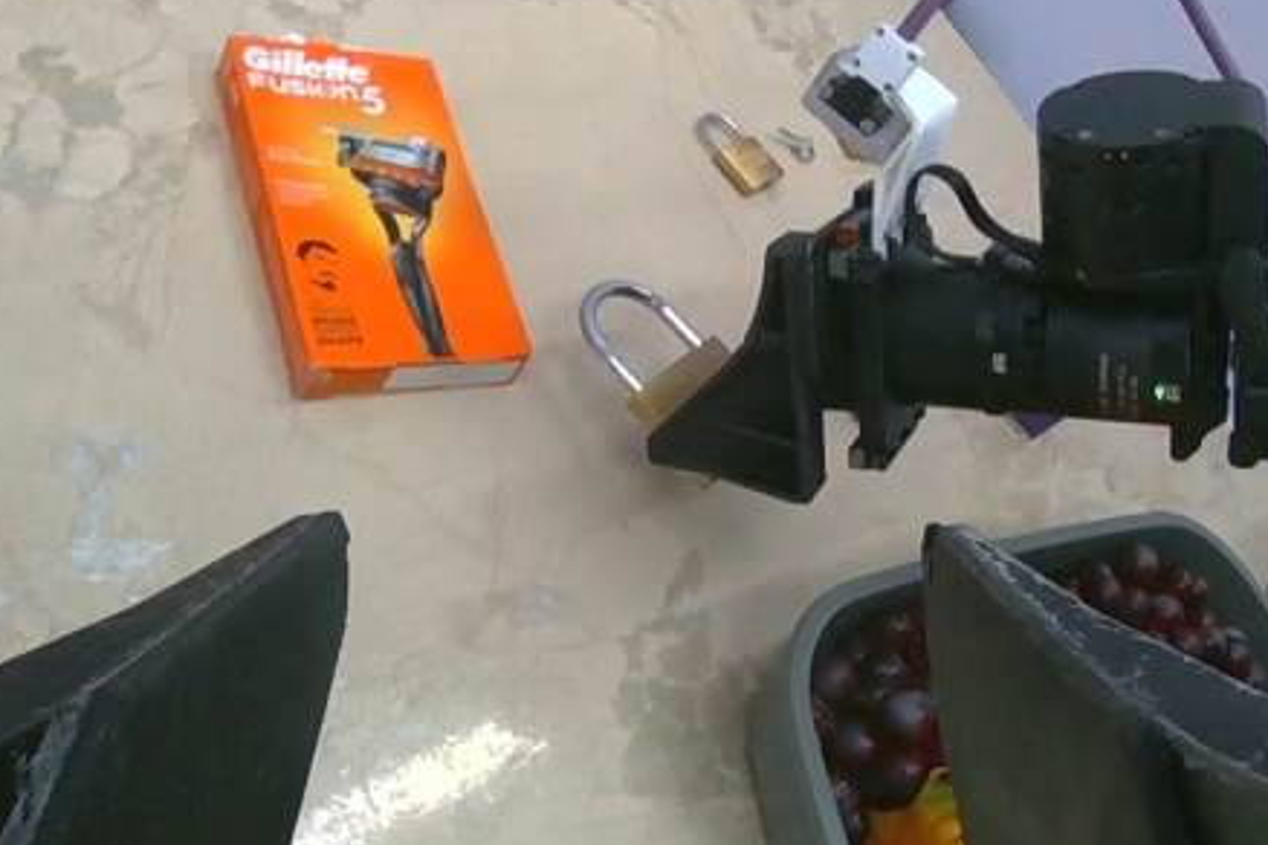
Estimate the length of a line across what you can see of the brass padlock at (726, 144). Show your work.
True size ≈ 6.0 cm
Endpoints: (700, 118), (768, 186)
Apparent size = √((768 - 700)² + (186 - 118)²) = 96 px
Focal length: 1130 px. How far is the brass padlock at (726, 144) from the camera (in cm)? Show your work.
Depth = focal length × true size / apparent size = 1130 × 6.0 / 96 = 70.6 cm
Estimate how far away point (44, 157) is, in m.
0.451
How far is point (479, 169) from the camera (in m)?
0.574
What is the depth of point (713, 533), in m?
0.524
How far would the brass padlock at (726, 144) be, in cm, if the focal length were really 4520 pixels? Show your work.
Depth = focal length × true size / apparent size = 4520 × 6.0 / 96 = 282.5 cm
